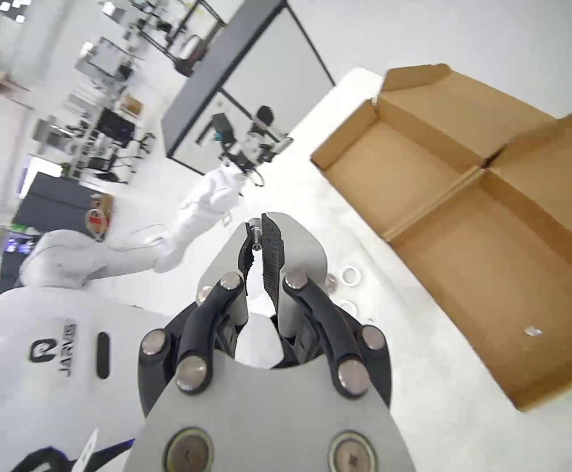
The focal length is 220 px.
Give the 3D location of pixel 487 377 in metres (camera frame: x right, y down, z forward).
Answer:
(0.358, 0.246, 0.319)

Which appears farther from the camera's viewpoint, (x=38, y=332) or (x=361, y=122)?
(x=361, y=122)

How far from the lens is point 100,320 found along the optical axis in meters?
0.344

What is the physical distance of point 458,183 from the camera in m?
0.368

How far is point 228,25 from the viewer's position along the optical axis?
0.827 m

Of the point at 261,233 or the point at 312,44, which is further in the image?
the point at 312,44

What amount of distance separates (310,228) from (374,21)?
1983mm

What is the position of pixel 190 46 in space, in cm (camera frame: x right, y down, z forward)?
(-93.8, -204.1, 230.5)

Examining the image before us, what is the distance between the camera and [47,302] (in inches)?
12.21

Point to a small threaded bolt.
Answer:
(255, 232)

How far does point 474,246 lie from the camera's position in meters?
0.378

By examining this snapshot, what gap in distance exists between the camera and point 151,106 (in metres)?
3.378

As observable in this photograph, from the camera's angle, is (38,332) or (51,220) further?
(51,220)

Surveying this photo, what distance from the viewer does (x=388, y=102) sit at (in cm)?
51.1

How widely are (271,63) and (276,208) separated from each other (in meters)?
0.554

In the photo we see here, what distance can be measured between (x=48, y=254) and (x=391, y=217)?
709 mm

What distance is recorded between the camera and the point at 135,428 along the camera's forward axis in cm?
28.6

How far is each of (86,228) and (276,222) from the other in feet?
13.287
